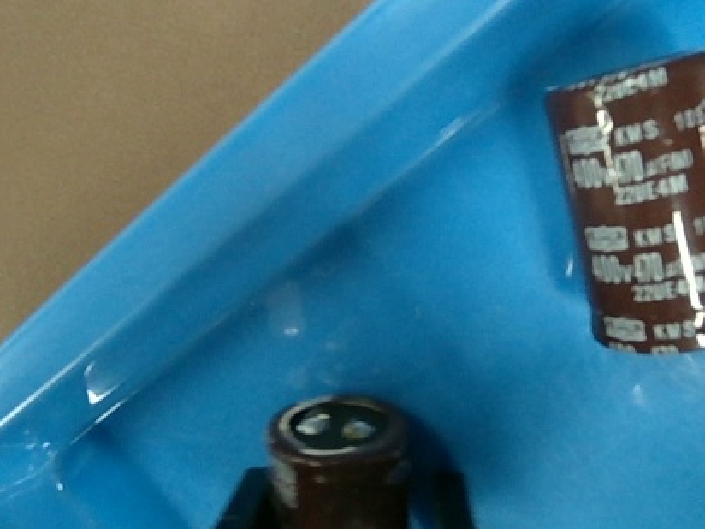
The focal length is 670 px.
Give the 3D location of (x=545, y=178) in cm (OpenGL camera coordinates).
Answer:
(3.8, 1.7, -12.9)

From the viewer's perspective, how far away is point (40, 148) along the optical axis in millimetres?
156

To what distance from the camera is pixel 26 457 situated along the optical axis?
16.2 cm

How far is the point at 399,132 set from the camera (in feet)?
0.404

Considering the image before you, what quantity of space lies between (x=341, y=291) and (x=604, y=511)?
0.253 ft

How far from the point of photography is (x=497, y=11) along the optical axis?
3.81 inches

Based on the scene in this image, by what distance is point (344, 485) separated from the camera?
0.129m

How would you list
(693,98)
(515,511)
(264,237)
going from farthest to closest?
1. (515,511)
2. (264,237)
3. (693,98)

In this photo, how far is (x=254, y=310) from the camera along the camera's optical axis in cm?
15.1

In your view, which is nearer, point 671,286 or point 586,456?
point 671,286

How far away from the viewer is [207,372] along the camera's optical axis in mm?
158

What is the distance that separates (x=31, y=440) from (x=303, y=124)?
10.4cm

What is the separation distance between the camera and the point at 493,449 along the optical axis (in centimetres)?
14.7

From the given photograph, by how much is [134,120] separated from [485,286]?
84 mm

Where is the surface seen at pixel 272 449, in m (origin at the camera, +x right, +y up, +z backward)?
(-0.016, -0.038, -0.135)

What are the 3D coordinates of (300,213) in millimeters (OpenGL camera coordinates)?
(-10, 10, -127)

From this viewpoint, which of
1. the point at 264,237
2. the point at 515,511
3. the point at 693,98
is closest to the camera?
the point at 693,98

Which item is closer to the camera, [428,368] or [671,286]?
[671,286]

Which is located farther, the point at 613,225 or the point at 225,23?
the point at 225,23

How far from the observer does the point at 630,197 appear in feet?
0.328

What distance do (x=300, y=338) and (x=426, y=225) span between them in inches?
1.54

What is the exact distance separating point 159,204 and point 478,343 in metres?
0.070

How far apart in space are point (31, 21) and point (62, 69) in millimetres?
12
